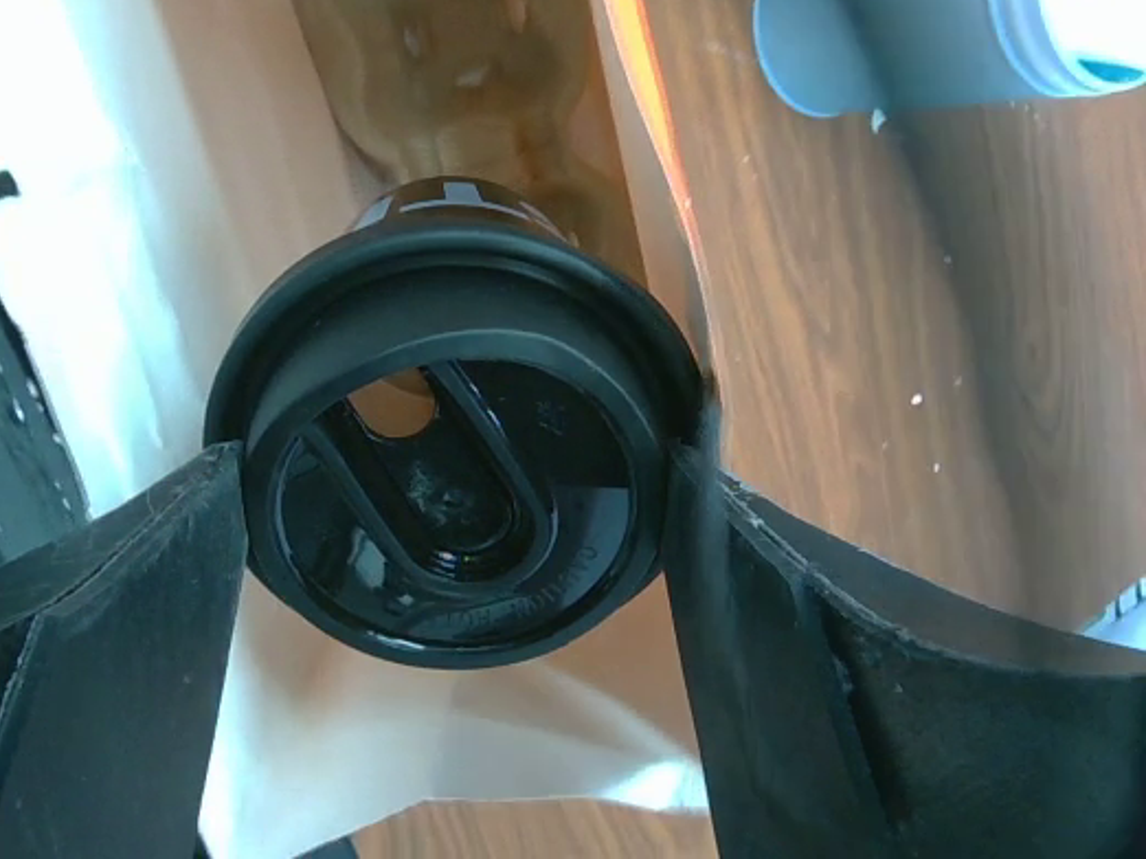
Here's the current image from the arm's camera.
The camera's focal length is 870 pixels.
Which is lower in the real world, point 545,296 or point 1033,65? point 1033,65
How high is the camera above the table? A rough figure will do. 38 cm
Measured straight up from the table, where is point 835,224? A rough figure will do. 0 cm
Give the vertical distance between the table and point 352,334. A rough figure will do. 26 cm
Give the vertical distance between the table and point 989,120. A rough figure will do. 0 cm
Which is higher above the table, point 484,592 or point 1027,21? point 484,592
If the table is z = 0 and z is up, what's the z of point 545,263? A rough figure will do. 26 cm
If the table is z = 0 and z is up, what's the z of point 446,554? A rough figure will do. 26 cm
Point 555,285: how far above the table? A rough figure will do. 26 cm
